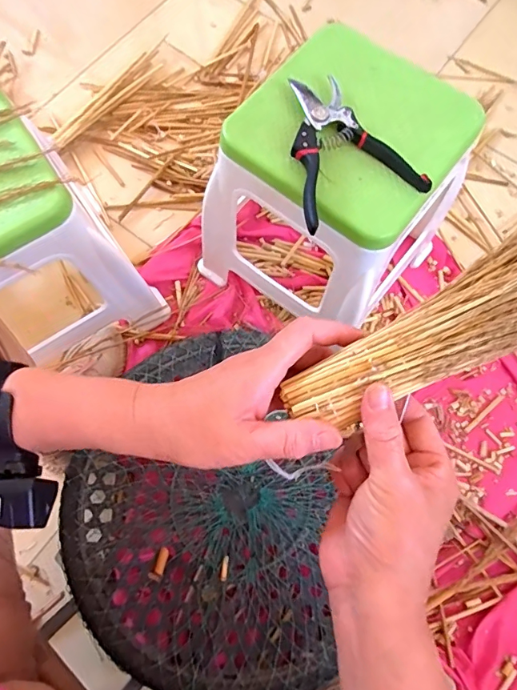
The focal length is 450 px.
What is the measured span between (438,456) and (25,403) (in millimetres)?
244

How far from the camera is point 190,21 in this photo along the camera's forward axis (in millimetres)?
1009

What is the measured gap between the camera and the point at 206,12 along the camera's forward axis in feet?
3.317

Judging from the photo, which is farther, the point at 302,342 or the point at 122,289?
the point at 122,289

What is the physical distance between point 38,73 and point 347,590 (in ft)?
3.774

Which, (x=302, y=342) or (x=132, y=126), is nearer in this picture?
(x=302, y=342)

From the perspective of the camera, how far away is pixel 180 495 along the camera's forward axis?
49.1cm

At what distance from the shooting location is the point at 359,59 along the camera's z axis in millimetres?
541

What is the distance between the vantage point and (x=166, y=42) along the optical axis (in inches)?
38.03

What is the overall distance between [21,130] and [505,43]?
101.9 centimetres

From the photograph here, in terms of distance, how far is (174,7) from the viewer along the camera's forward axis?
100.7 centimetres

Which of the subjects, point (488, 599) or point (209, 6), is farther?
point (209, 6)

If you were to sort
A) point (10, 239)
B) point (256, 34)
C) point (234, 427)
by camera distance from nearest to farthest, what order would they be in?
point (234, 427) < point (10, 239) < point (256, 34)

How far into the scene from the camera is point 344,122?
504 millimetres

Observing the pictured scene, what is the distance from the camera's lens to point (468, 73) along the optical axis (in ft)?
3.164

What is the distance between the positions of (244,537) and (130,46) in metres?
1.001

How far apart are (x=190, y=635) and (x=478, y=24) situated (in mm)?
1265

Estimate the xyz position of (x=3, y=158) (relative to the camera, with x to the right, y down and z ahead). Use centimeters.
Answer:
(-28.5, -20.9, 50.6)

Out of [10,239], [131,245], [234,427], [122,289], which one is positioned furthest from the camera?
[131,245]

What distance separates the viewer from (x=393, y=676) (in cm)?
22.3

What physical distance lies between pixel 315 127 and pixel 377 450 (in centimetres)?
39.3

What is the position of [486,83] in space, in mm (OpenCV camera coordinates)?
(478, -546, 948)

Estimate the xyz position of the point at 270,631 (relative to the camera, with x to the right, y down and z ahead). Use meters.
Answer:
(0.011, 0.283, 0.449)
